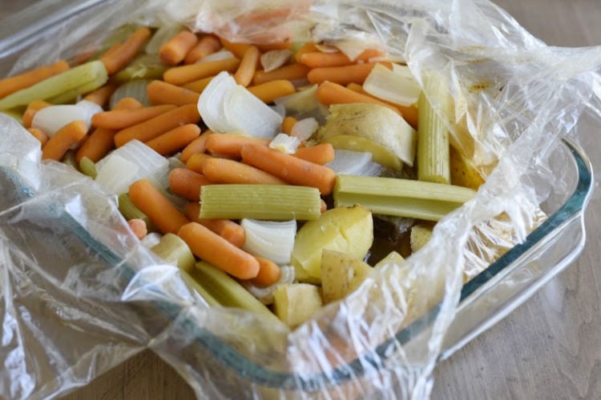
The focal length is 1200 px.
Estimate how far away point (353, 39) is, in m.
0.81
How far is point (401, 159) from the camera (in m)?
0.73
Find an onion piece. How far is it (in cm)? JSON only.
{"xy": [393, 85], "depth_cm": 78.1}
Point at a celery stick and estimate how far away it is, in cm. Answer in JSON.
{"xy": [401, 196], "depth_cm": 70.4}
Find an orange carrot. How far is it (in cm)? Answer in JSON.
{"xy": [289, 167], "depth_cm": 71.0}
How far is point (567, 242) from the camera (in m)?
0.70
